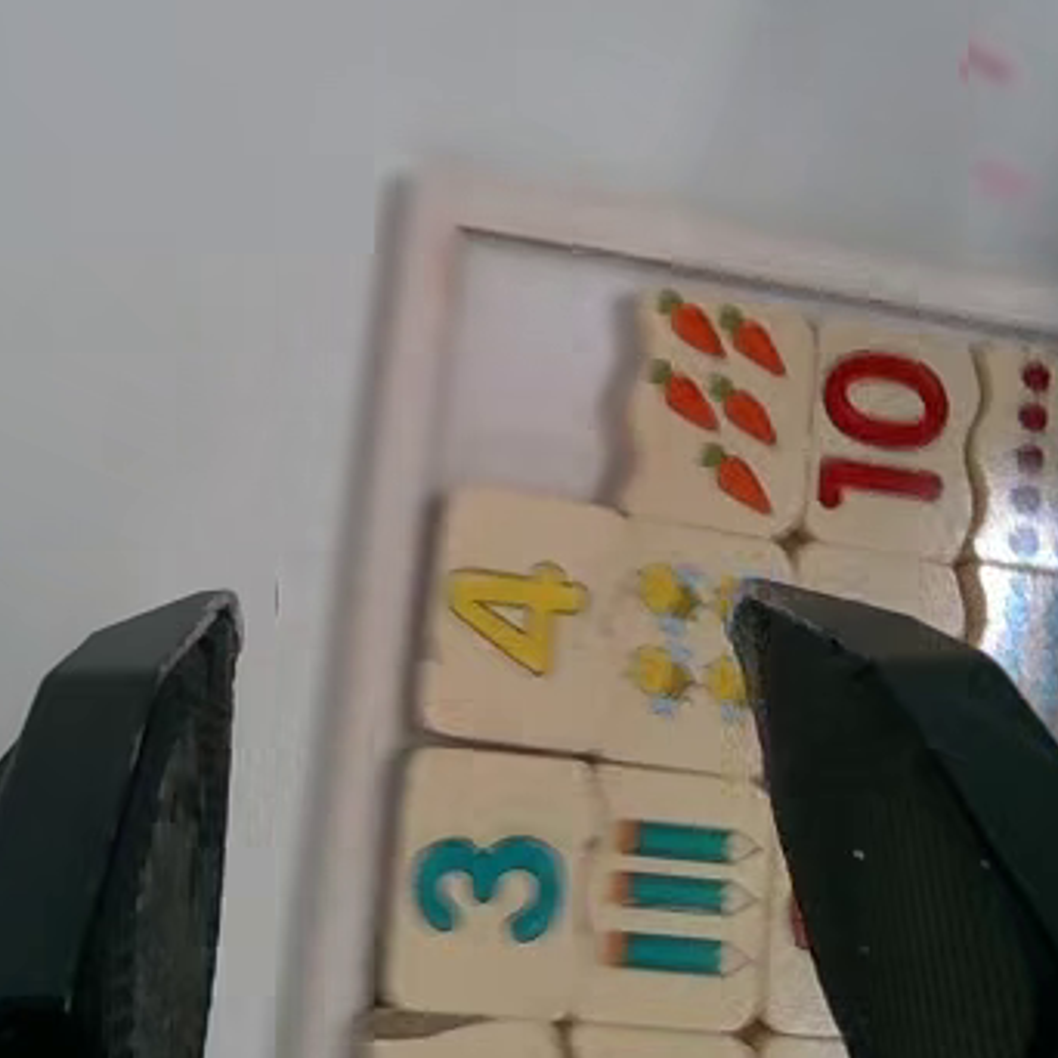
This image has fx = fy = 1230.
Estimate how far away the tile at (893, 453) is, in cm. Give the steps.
Physical size: about 3.4 cm
Opposite edges: (887, 547), (903, 331)
Apparent size = sqrt((903 - 887)^2 + (547 - 331)^2) = 217 px
Distance from the camera = focal length * physical size / apparent size = 1230 * 3.4 / 217 = 19.3 cm
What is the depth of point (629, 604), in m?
0.177
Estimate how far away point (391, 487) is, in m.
0.177
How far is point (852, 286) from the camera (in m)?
0.193
